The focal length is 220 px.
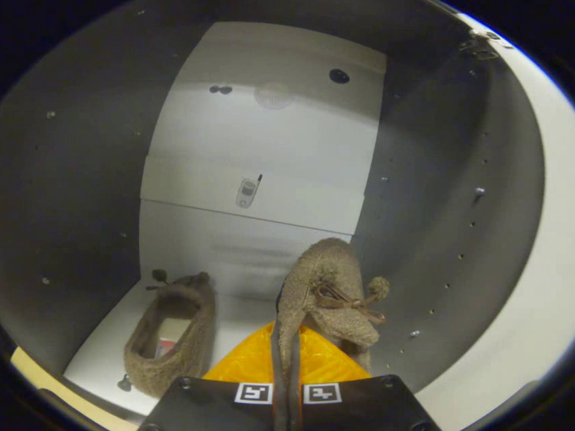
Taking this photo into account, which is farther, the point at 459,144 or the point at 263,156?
the point at 263,156

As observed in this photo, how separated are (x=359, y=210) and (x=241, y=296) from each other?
26.2 cm

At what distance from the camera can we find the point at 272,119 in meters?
0.316

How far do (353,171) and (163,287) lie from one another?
0.331 meters

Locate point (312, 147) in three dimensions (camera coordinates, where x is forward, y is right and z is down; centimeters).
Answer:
(33.0, 3.9, -12.2)

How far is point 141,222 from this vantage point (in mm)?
308

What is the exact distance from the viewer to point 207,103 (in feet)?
0.967

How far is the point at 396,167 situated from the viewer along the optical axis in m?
0.276

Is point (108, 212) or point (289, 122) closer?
point (108, 212)

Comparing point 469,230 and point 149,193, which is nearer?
point 469,230

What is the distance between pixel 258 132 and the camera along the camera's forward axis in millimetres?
315

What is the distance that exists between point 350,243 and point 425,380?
271 millimetres

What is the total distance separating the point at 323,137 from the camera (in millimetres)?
330

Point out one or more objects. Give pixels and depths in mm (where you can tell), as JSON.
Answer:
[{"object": "shoe cabinet", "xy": [257, 151], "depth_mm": 320}, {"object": "smooth white cabinet floor", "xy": [102, 362]}, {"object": "fuzzy brown slipper", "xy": [325, 301]}]

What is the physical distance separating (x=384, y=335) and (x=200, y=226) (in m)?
0.309

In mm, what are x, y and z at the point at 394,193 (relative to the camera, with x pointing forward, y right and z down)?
(270, 142, -36)

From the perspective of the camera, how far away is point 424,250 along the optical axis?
7.62 inches

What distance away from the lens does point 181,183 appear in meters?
0.309
